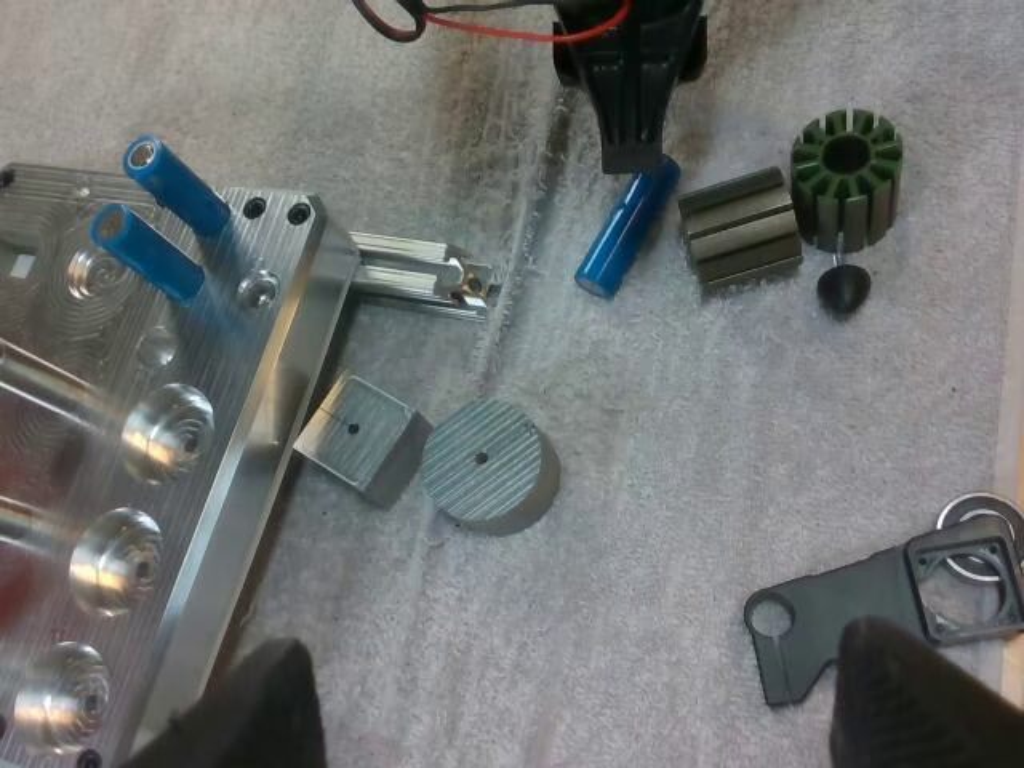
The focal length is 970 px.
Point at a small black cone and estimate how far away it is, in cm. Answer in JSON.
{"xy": [844, 288], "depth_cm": 37.7}
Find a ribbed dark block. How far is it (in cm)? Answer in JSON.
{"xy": [736, 229], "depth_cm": 37.7}
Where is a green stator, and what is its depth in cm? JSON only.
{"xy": [847, 168], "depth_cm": 37.2}
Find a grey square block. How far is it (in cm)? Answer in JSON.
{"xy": [360, 437], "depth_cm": 39.6}
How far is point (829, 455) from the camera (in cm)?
37.0
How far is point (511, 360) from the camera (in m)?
0.422
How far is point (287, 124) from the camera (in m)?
0.504
